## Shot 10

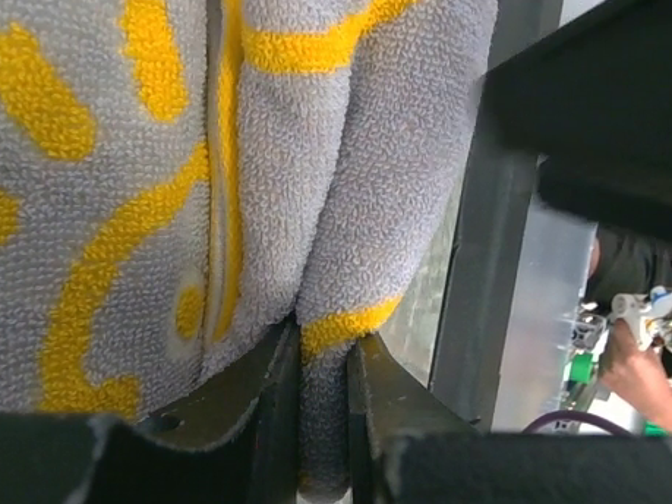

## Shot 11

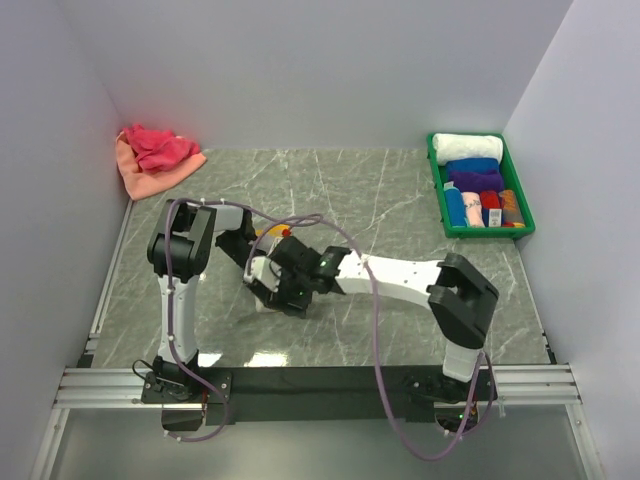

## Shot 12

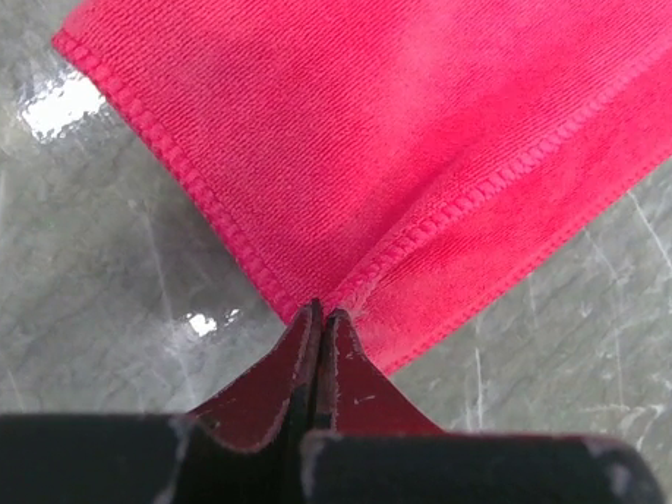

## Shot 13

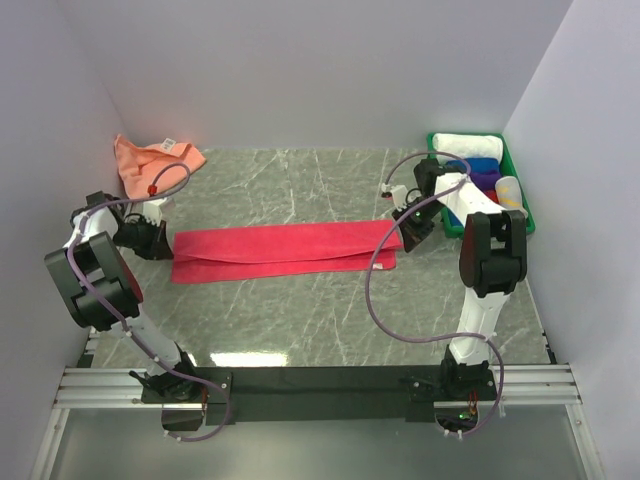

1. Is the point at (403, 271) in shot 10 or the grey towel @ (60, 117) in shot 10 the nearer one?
The grey towel @ (60, 117) in shot 10 is nearer the lens.
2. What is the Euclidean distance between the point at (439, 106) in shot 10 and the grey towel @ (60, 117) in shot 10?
Somewhere around 6.9 centimetres.
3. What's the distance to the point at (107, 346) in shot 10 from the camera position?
The camera is 10.6 centimetres from the point at (107, 346) in shot 10.
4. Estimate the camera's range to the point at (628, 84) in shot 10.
I'd estimate 9.3 centimetres.
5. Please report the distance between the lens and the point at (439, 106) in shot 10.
Close to 11.4 centimetres.
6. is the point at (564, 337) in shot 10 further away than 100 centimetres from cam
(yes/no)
No.
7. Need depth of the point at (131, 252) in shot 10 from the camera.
About 10.5 centimetres from the camera.
